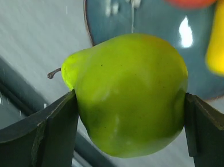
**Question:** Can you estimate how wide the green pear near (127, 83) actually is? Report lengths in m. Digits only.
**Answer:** 0.068

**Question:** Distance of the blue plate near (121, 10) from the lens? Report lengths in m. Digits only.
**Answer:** 0.246

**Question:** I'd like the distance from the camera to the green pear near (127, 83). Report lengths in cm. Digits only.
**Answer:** 11.2

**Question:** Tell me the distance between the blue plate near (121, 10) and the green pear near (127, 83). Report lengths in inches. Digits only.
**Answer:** 6.1

